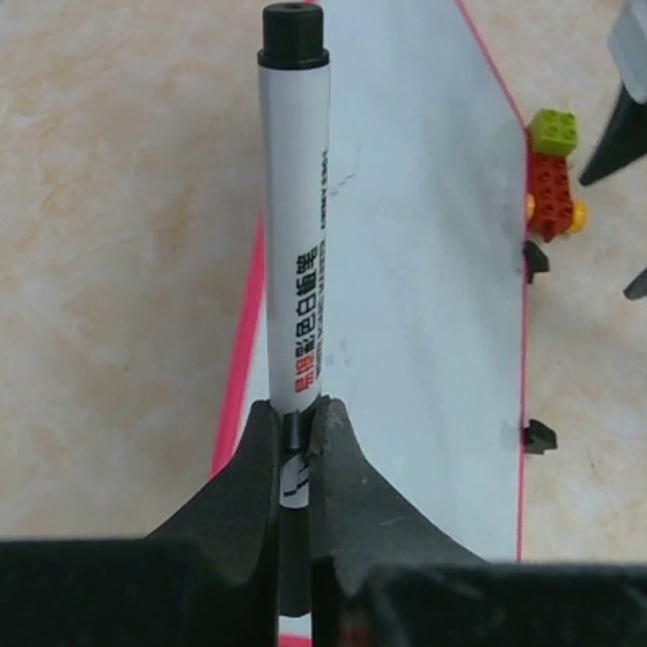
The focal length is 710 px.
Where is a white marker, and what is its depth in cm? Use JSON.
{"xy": [292, 57], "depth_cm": 9.8}
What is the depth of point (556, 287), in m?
0.57
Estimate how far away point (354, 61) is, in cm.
34.1
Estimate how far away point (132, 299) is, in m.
0.51
